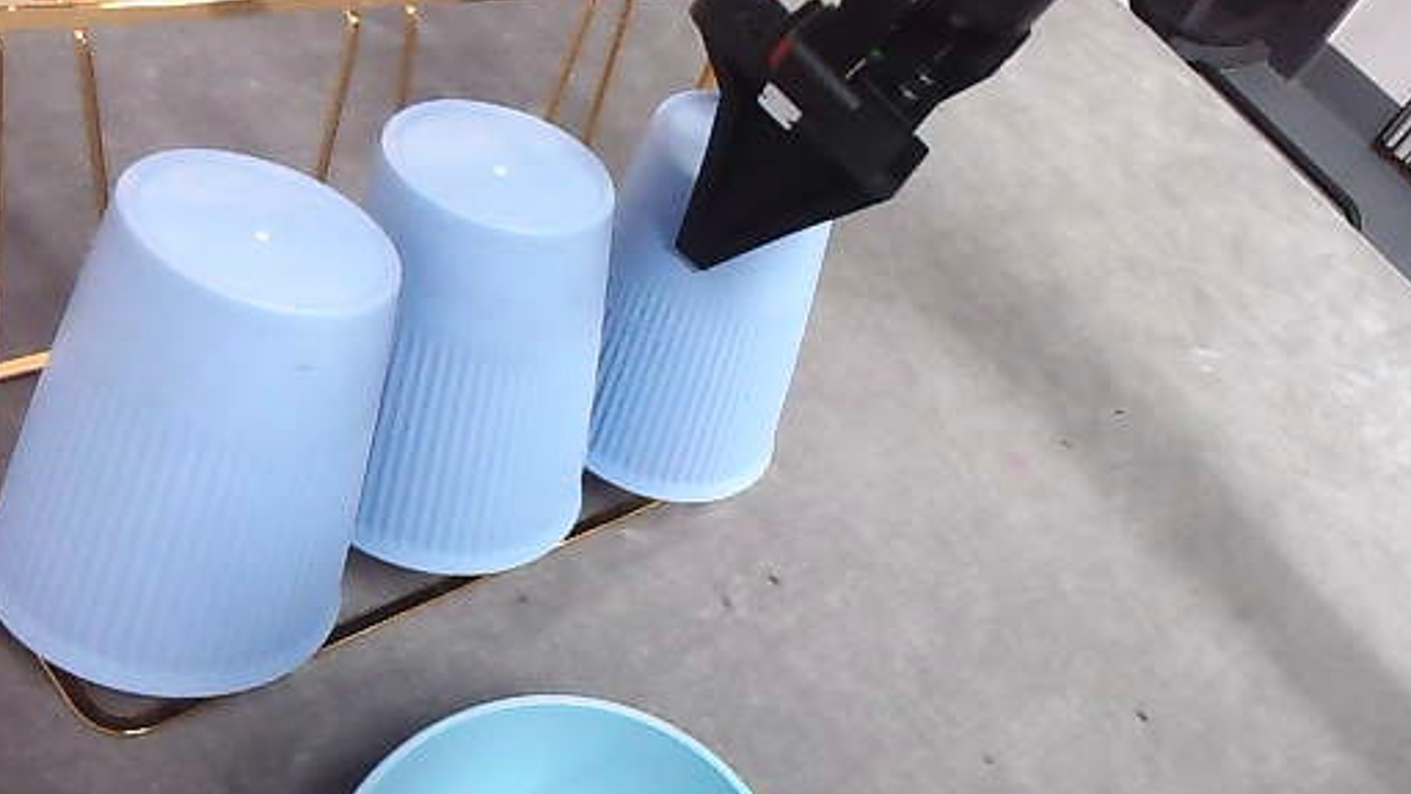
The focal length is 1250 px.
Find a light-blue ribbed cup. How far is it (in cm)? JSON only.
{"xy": [166, 541], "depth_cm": 27.8}
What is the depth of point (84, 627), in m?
0.29
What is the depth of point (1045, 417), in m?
0.62
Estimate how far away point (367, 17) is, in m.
0.56
